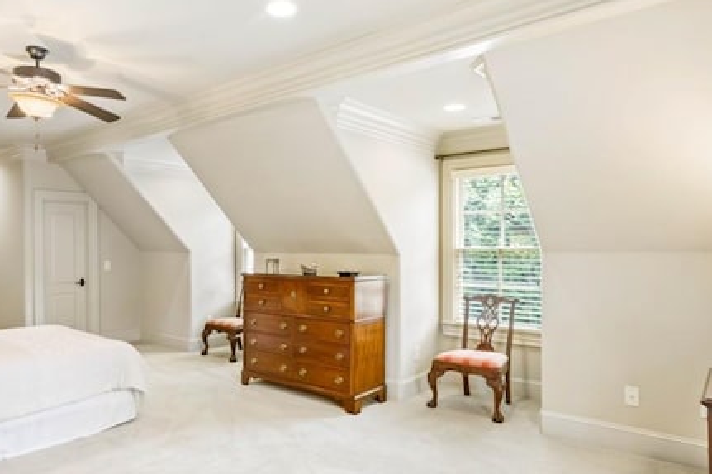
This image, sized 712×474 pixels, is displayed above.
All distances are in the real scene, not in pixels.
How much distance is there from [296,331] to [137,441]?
5.52 feet

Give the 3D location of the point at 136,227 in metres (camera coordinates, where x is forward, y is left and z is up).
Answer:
(6.93, 2.99, 0.13)

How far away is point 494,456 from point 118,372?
2704mm

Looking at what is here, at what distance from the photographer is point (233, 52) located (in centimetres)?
341

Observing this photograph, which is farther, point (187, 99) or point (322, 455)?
point (187, 99)

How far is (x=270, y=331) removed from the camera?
4.93m

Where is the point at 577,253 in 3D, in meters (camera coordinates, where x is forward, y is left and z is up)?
(3.95, -1.54, -0.12)

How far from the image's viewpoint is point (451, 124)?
16.3 ft

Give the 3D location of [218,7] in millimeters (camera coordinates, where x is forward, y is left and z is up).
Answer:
(2794, 731, 1210)

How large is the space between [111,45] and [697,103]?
10.7 ft

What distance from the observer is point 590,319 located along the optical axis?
392cm

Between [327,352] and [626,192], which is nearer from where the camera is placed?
[626,192]

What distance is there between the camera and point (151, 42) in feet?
10.5

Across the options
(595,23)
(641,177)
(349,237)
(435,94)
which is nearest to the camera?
(595,23)

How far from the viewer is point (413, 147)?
5026mm

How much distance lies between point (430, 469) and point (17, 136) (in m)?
5.57

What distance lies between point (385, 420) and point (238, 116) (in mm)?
2675

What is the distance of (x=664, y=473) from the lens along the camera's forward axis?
3.39 m

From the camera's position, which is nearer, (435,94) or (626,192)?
(626,192)

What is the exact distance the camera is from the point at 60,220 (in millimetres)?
6655

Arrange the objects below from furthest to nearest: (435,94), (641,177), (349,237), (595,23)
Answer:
1. (349,237)
2. (435,94)
3. (641,177)
4. (595,23)

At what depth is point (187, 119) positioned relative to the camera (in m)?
4.49

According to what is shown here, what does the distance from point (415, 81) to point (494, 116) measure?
1196 millimetres
